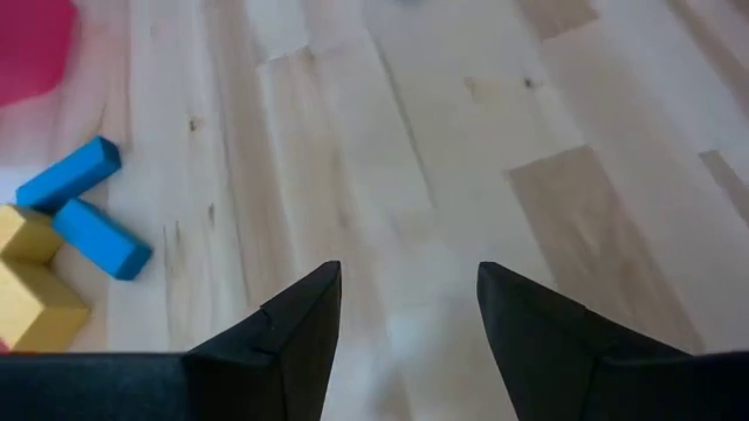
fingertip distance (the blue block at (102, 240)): 23.4 cm.
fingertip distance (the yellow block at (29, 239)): 28.3 cm.
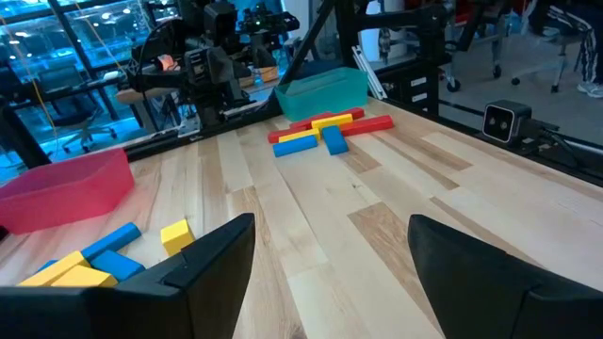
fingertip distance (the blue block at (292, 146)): 35.2 cm.
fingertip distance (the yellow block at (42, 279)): 34.3 cm.
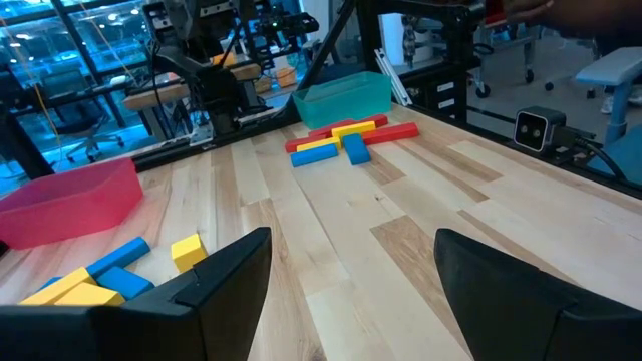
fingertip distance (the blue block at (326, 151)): 34.9 cm.
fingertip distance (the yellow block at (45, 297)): 32.0 cm.
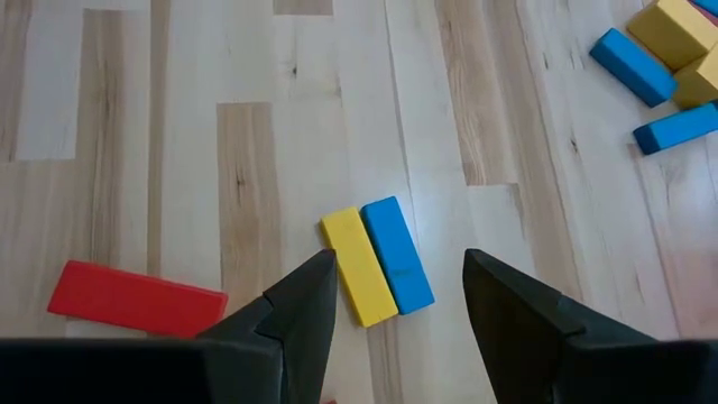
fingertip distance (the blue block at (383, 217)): 13.3 cm.
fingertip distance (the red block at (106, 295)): 18.5 cm.
